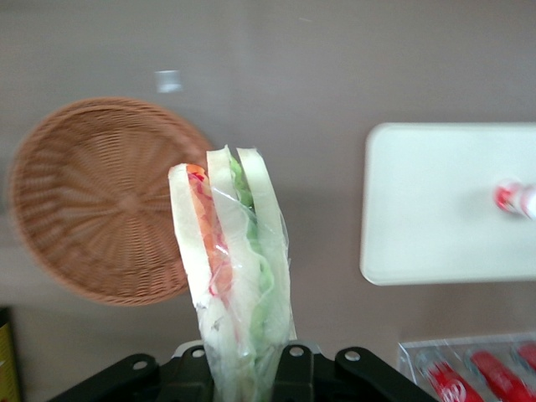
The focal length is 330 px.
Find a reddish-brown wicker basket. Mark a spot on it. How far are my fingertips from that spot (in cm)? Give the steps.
Where the fingertips would meet: at (246, 309), depth ≈ 16.3 cm
Reddish-brown wicker basket: at (92, 207), depth ≈ 48.6 cm
Ahead = object depth - fingertip depth = 48.6 - 16.3 = 32.3 cm
Right of the fingertips ≈ -25.6 cm
Down from the fingertips ≈ -5.0 cm
Straight-line distance = sqrt(ahead^2 + right^2 + down^2) = sqrt(32.3^2 + (-25.6)^2 + (-5.0)^2) = 41.5 cm
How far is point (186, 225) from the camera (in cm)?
13.9
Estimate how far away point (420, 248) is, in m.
0.551
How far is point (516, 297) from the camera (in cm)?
59.0
